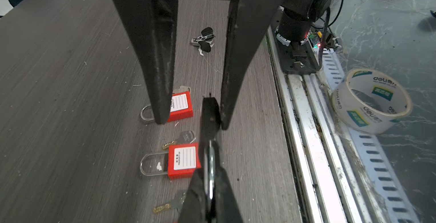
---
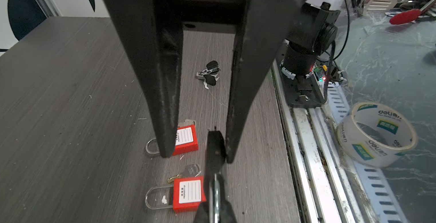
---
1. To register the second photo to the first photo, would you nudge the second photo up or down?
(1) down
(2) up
(2) up
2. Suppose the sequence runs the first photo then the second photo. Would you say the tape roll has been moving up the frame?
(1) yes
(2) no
(2) no
